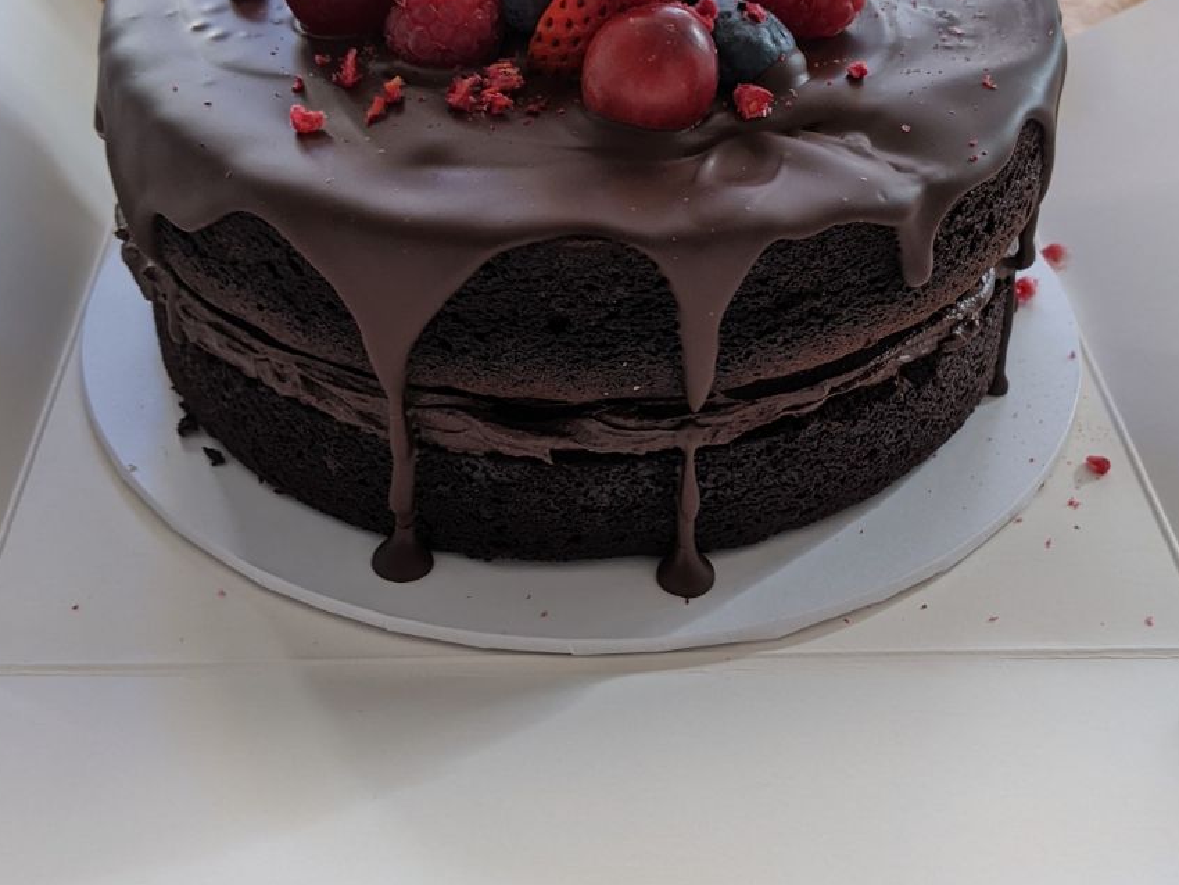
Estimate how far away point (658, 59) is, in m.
0.28
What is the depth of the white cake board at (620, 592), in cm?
30.5
